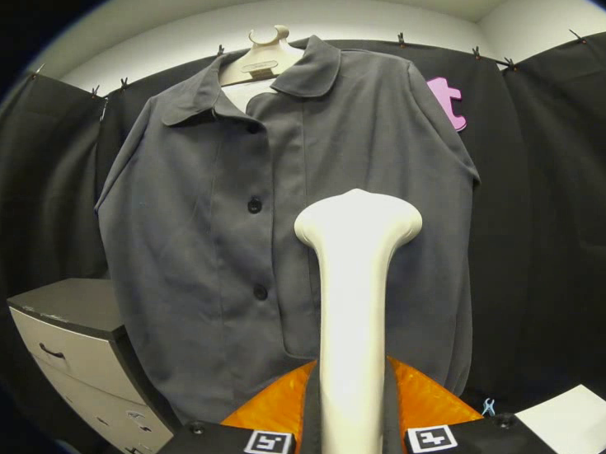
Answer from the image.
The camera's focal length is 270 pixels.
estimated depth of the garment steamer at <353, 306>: 0.127m.
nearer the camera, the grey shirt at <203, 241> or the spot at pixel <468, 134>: The grey shirt at <203, 241>.
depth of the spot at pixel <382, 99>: 0.275m.
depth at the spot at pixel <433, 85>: 0.840m.
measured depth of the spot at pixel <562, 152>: 0.615m.
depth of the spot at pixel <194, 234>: 0.280m.
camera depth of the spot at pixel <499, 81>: 0.804m.
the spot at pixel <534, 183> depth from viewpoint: 0.758m.
